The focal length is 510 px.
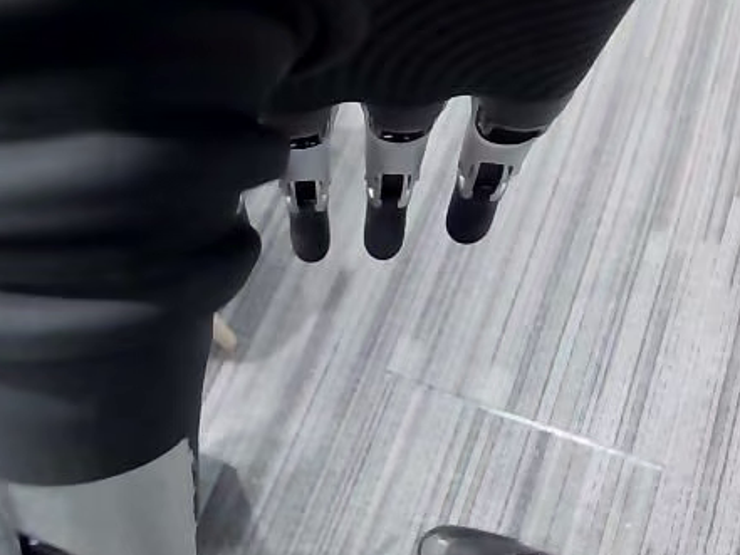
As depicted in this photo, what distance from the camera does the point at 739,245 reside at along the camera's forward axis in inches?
26.26

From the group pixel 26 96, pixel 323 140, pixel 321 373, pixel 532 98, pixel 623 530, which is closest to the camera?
pixel 26 96

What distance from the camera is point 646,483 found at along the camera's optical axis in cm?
54.8

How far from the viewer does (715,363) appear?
1.975ft

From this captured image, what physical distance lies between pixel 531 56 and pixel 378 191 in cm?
8.7

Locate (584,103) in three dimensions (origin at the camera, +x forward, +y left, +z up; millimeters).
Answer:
(800, -301, 243)

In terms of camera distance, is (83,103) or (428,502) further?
(428,502)

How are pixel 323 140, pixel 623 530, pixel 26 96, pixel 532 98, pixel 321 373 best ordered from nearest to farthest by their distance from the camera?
pixel 26 96 < pixel 532 98 < pixel 323 140 < pixel 623 530 < pixel 321 373

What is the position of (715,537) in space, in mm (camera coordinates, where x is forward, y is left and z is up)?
(518, -346, -262)

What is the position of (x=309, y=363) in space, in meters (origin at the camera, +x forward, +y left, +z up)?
(0.658, 0.080, -0.113)

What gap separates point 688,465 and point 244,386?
51.6 cm

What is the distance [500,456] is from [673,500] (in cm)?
17.3

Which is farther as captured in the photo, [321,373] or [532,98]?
[321,373]

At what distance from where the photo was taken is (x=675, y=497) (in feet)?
1.770

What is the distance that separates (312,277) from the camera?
719mm

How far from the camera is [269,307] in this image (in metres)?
0.706

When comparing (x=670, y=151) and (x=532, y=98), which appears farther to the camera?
(x=670, y=151)

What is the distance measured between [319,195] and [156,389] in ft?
0.364

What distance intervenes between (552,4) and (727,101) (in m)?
0.853

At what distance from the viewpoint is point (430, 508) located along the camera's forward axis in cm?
55.6

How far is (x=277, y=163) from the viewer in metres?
0.060

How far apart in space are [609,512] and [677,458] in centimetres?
9.3

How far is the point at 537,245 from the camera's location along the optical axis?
0.699 meters
